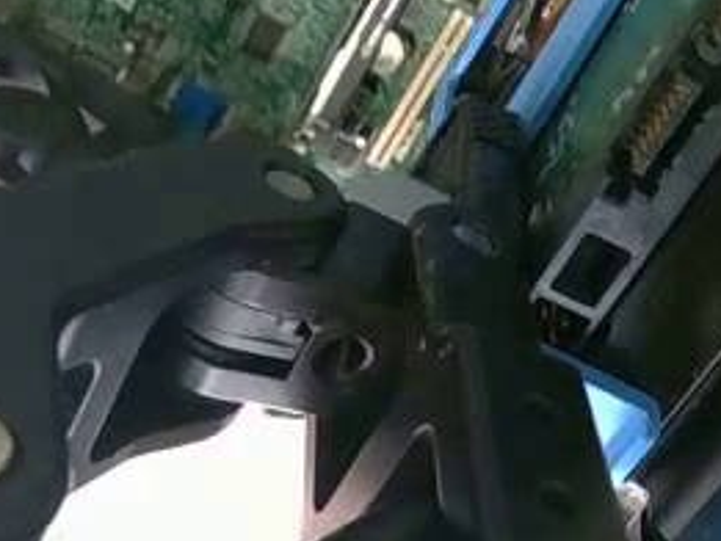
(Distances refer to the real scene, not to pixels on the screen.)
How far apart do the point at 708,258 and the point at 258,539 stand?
0.613 meters

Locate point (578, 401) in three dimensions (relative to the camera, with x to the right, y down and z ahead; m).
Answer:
(0.019, 0.011, 0.092)

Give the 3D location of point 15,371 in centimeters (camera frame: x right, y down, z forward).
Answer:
(-2.3, 0.7, 7.7)

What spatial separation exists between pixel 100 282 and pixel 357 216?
0.123ft

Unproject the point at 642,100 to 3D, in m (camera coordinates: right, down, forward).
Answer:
(0.030, -0.018, 0.116)

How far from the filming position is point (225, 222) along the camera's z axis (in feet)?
0.332

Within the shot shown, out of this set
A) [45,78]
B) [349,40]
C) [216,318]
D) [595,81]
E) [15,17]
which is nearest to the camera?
[216,318]

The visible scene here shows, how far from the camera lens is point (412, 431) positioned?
9.5 cm

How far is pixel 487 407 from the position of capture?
3.40 inches

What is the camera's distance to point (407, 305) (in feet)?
0.381

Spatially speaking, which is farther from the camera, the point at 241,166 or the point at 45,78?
the point at 45,78

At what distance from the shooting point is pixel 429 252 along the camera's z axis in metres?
0.115

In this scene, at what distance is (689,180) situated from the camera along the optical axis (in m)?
0.116

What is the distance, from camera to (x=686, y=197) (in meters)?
0.117

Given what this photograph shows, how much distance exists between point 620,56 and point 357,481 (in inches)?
2.40

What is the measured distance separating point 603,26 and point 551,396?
65 mm

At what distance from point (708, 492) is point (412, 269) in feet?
0.135

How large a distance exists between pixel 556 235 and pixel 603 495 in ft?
0.158

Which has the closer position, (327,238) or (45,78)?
(327,238)

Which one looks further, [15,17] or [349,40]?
[15,17]

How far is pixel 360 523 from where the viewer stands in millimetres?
83

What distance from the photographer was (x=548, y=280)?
124mm

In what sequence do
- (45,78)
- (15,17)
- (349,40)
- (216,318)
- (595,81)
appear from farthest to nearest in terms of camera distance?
(15,17), (45,78), (349,40), (595,81), (216,318)
